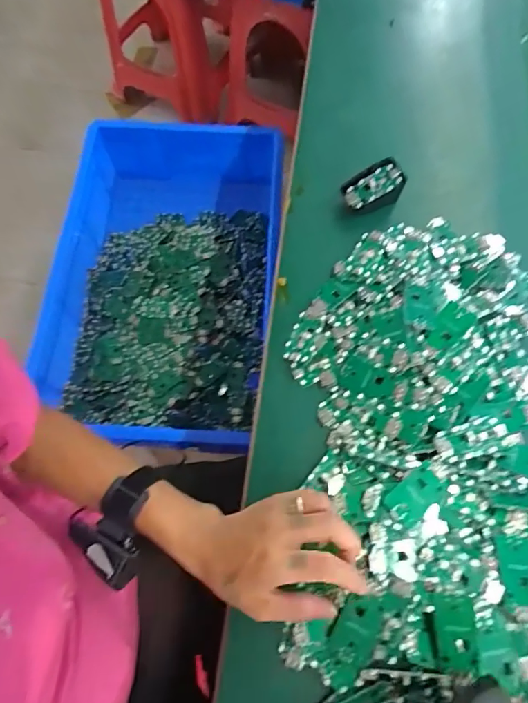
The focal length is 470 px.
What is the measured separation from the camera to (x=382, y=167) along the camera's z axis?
0.534 meters

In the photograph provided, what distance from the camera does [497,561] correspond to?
0.383 meters

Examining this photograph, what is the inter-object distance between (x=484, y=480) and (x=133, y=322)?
25.74 inches

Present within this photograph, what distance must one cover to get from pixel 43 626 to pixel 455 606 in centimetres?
33.1

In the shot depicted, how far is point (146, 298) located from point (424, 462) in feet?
2.043

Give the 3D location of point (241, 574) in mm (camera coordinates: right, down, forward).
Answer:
(-17, 169, 356)

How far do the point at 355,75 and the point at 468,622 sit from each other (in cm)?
68.9

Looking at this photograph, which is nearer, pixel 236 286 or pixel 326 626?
pixel 326 626

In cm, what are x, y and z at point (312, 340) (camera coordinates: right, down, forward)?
(5.0, -1.2, 48.3)

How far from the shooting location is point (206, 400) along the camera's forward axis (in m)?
0.830

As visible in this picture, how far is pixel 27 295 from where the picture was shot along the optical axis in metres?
1.339

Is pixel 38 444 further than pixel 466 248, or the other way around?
pixel 466 248

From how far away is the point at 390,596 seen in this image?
37.7 centimetres

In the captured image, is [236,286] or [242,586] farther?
[236,286]

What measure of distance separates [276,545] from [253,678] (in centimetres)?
13.0

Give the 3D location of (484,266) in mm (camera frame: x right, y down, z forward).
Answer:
(237, -92, 505)

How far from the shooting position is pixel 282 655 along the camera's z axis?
1.273ft

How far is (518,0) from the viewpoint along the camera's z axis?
73.8cm

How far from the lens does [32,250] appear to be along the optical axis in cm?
143.1

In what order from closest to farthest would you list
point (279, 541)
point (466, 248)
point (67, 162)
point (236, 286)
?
point (279, 541) < point (466, 248) < point (236, 286) < point (67, 162)

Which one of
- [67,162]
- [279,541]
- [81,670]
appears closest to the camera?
[279,541]

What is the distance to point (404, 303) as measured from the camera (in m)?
0.471

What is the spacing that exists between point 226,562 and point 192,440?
352 millimetres
